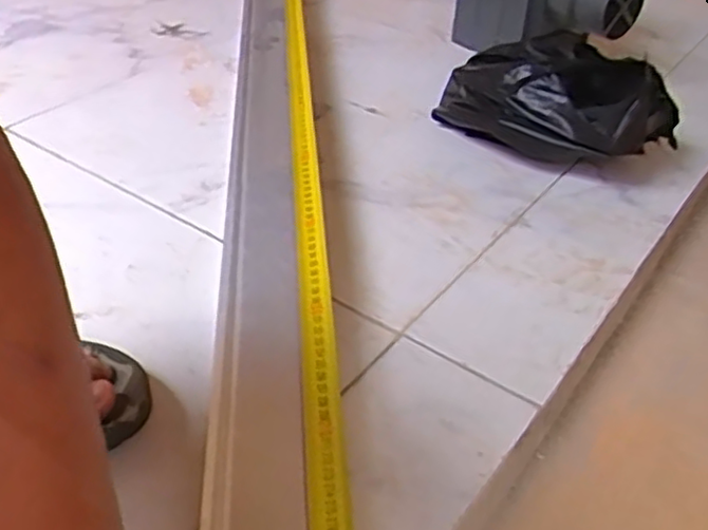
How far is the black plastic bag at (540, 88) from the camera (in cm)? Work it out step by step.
Edge pixels: (431, 112), (665, 84)
True size ≈ 24.1 cm
Size in the image = √((665 − 431)² + (112 − 84)²) = 236 px
Focal length ≈ 720 px
Depth = focal length × true size ÷ size in the image = 720 × 24.1 ÷ 236 = 73.5 cm
